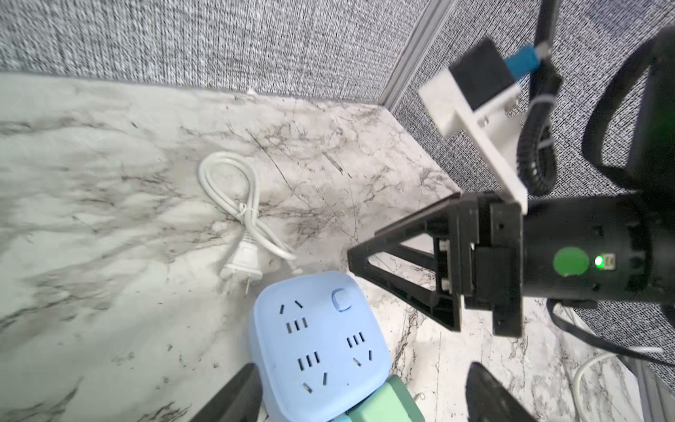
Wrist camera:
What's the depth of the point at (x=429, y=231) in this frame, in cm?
14.3 centimetres from the camera.
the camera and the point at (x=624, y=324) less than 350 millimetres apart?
No.
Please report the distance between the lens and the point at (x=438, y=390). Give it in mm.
About 240 millimetres.
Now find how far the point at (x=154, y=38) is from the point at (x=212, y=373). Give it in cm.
Approximately 36.5 centimetres.
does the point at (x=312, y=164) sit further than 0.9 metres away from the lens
No.
